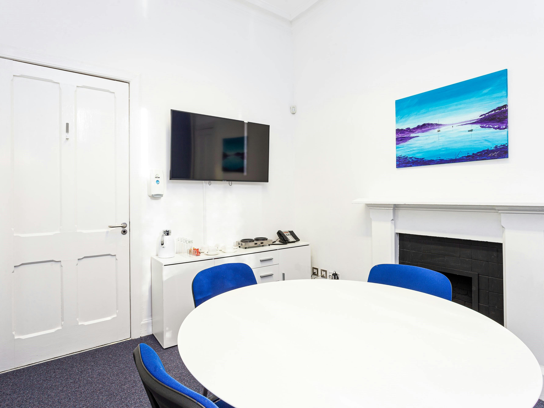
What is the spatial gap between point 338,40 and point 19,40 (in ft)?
9.76

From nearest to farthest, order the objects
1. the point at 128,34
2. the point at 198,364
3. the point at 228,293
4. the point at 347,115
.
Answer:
the point at 198,364, the point at 228,293, the point at 128,34, the point at 347,115

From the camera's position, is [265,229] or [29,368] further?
[265,229]

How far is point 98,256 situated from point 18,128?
1.18m

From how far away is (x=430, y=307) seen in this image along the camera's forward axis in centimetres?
144

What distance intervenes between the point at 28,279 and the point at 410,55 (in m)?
3.76

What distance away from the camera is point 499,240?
218cm

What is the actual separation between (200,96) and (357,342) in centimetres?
286

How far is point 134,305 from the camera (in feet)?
9.00

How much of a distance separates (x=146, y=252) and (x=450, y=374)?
258 cm

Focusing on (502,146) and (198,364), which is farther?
(502,146)

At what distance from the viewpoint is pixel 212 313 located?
1.36 meters

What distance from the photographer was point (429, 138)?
8.47ft

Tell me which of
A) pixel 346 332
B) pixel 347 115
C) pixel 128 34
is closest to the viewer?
pixel 346 332

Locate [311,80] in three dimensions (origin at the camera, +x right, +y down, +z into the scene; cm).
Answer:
(49, -153, 370)

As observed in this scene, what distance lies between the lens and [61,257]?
7.88 ft

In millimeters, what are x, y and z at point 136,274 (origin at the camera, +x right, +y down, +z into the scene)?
(-1274, 663, 2738)

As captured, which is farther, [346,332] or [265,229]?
[265,229]

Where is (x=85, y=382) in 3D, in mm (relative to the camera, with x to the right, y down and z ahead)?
(-1317, 1255, 2051)

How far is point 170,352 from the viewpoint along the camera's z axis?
8.12 feet

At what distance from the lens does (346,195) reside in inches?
130

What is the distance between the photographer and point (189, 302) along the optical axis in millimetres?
2669

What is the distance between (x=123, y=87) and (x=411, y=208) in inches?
112
